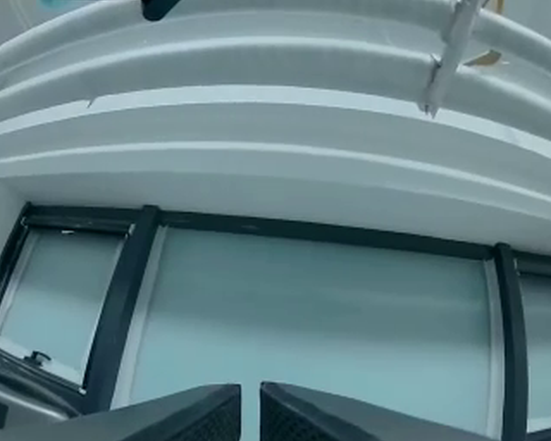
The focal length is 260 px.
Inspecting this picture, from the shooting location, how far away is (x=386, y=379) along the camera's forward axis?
0.884 meters

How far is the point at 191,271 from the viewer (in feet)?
3.789

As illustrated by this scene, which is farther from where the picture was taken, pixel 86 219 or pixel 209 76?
pixel 86 219

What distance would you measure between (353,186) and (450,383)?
0.905 m

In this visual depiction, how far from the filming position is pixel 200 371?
0.924 m

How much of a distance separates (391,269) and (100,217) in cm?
150.9

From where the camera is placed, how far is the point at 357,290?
42.85 inches

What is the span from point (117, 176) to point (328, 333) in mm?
1141

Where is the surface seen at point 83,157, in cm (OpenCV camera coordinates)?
(-93.7, -33.8, 109.8)

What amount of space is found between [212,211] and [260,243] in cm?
27.9

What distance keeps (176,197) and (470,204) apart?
48.72 inches

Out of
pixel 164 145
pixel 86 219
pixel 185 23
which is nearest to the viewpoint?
pixel 185 23

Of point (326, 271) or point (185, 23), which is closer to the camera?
point (185, 23)

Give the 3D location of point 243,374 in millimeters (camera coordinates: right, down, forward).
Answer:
(-122, 611, 917)

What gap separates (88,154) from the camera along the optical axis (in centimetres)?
110.8

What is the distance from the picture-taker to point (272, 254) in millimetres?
1191

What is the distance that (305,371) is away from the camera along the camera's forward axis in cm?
92.0

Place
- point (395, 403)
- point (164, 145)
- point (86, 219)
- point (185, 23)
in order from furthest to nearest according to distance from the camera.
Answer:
point (86, 219) > point (164, 145) > point (395, 403) > point (185, 23)

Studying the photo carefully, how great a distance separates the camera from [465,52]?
0.630m

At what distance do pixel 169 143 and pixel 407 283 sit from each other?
1230 mm

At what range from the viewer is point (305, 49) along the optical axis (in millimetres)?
761

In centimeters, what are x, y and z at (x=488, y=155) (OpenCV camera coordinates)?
(91.9, -30.3, 97.0)

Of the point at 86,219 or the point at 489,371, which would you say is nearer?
the point at 489,371
